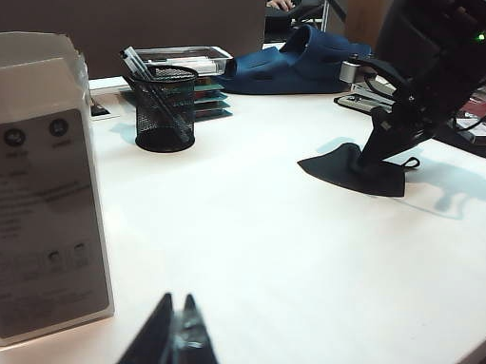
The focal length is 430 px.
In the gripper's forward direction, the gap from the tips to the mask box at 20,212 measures 13.5 centimetres.
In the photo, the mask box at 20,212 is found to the left of the gripper.
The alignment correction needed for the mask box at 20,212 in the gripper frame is 10.8 centimetres left and 8.2 centimetres down.
